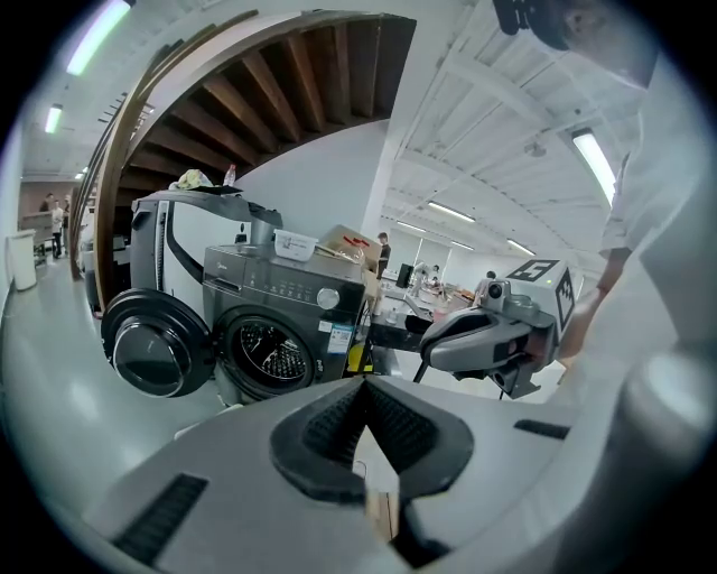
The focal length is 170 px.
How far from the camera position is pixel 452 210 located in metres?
3.445

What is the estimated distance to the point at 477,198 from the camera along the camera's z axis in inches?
107.10

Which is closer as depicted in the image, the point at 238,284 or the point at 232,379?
the point at 238,284

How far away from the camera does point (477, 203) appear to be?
290.1 cm

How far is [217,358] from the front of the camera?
554 millimetres

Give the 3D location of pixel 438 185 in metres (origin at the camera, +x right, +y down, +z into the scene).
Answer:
(1.506, -2.024, 2.815)

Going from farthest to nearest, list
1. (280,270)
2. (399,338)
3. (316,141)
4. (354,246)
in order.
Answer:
(316,141) → (354,246) → (399,338) → (280,270)

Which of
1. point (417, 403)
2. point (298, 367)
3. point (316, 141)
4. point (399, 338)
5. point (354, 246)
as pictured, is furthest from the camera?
point (316, 141)

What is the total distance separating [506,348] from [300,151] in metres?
2.323

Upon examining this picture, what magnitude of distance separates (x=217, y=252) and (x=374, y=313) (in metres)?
0.919

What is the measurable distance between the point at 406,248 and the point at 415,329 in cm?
389.6

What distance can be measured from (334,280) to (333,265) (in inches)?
9.13

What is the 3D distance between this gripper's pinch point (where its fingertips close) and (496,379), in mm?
186

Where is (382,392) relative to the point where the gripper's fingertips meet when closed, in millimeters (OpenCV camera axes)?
(4, 5, -24)

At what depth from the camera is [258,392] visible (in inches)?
24.82

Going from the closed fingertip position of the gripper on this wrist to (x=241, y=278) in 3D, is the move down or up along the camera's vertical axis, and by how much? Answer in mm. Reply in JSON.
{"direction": "up", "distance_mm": 89}

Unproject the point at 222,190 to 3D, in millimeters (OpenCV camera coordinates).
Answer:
(-742, -534, 677)

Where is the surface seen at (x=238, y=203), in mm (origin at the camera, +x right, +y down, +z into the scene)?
(-692, -486, 769)

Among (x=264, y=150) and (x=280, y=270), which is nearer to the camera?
(x=280, y=270)

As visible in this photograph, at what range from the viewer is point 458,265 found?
15.666 ft

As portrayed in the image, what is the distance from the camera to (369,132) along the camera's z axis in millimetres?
1573

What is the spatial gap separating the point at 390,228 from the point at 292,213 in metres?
3.230

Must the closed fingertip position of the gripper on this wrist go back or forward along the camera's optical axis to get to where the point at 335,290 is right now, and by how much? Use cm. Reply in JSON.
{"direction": "forward", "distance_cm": 39.5}

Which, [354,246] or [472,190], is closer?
[354,246]

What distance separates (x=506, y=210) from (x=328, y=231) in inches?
139.96

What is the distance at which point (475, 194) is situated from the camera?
259.3 cm

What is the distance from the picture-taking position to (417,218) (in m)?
4.309
